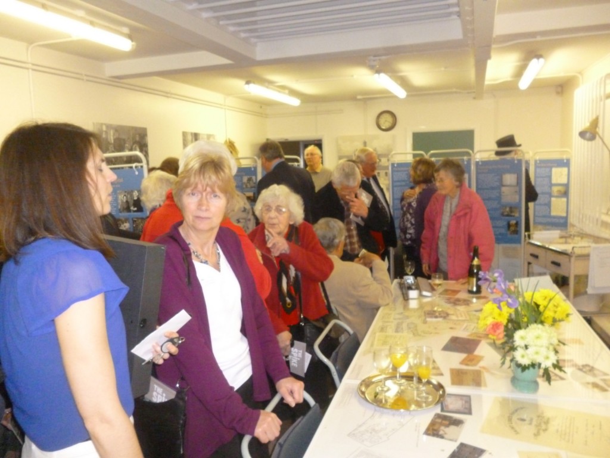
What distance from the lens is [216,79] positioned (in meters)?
6.77

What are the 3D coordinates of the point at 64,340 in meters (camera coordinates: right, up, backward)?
(-0.50, -0.23, -1.00)

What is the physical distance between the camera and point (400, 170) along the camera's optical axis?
6.01 m

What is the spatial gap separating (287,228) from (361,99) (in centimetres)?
738

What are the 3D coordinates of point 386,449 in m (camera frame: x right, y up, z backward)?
(0.25, -0.67, -1.46)

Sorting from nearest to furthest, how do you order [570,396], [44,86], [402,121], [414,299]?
1. [570,396]
2. [414,299]
3. [44,86]
4. [402,121]

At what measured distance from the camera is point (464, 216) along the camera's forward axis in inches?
144

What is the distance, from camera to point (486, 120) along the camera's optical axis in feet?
29.7

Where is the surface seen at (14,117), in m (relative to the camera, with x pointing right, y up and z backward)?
(-2.71, 1.04, -4.48)

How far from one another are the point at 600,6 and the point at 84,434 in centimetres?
506

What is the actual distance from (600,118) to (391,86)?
261 cm

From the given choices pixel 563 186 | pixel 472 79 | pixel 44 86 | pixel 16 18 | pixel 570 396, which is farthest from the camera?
pixel 472 79

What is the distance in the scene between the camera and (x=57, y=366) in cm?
107

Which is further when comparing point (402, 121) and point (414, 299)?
point (402, 121)

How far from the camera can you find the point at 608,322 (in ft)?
13.0

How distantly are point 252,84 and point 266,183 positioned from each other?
268cm

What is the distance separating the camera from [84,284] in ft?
3.31

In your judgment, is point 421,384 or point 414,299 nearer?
point 421,384

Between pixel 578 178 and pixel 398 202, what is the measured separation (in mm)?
2388

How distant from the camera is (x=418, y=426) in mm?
1571

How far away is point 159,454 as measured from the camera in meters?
1.55

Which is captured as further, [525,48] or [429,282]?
[525,48]

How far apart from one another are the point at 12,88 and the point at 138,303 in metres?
4.21
